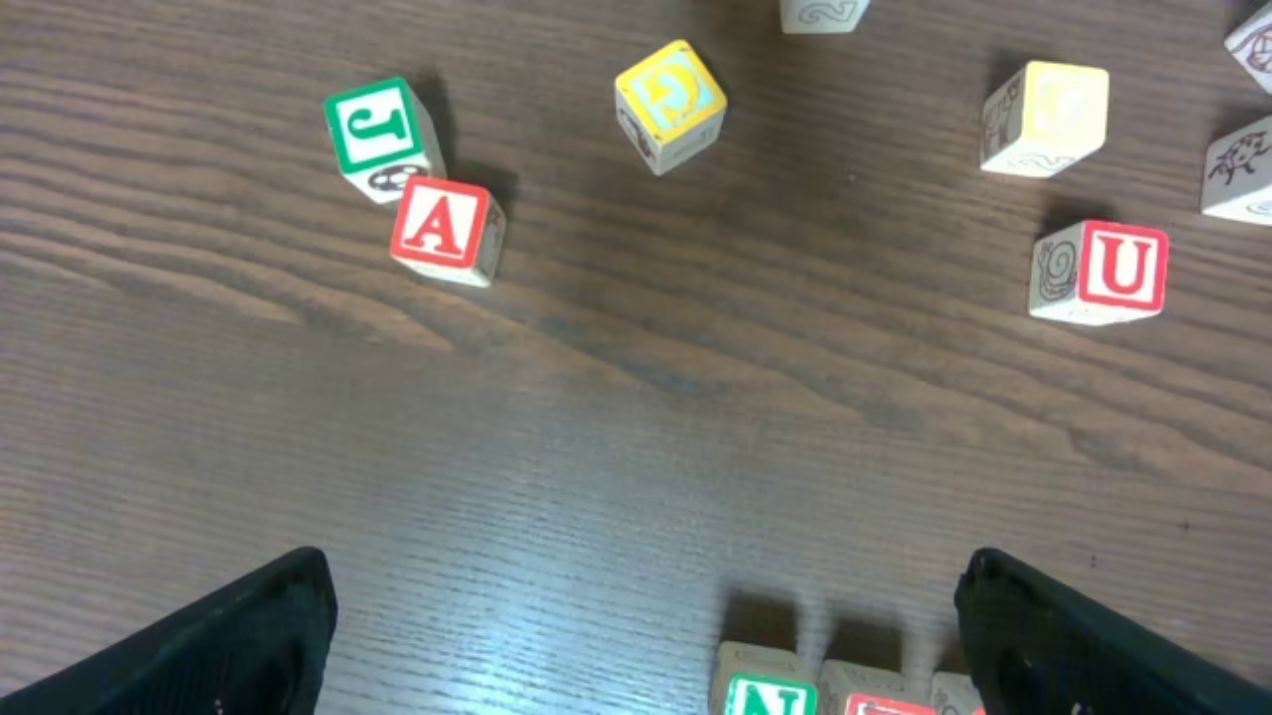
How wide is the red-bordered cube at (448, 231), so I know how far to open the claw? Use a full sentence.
The width of the red-bordered cube at (448, 231) is 3.6 cm.
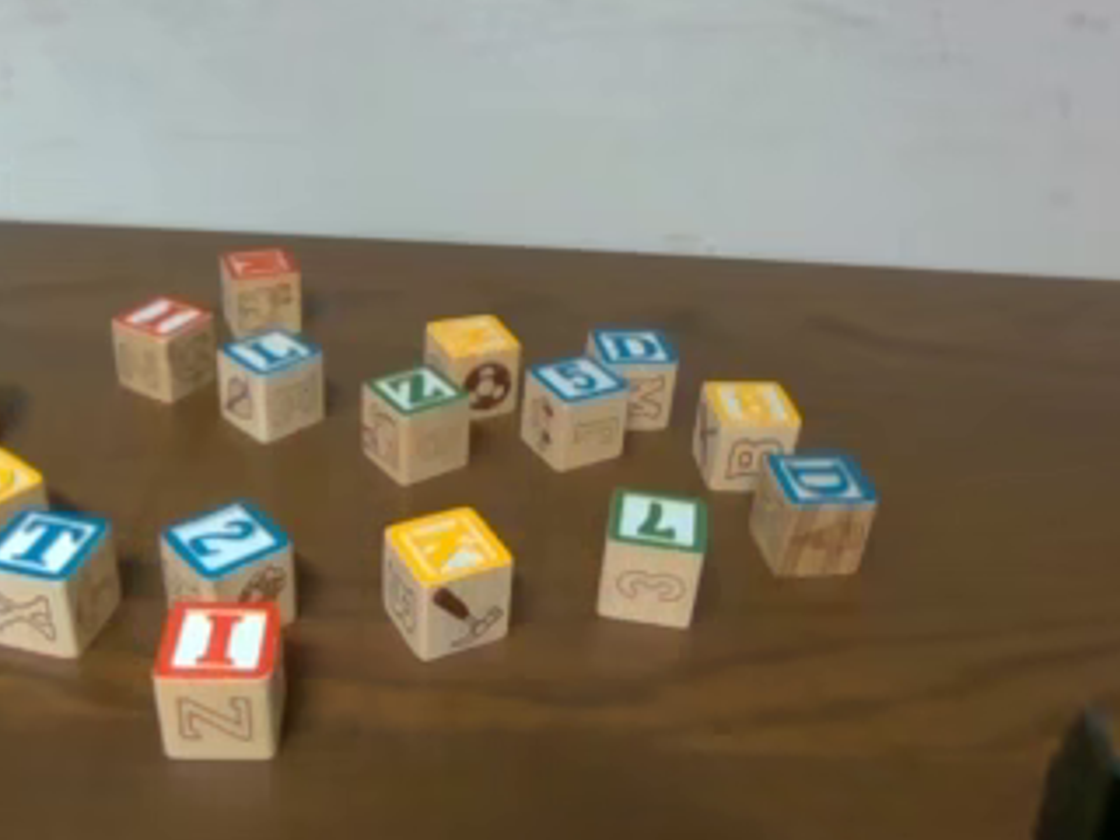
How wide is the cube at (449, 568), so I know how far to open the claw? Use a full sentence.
The width of the cube at (449, 568) is 3.9 cm.
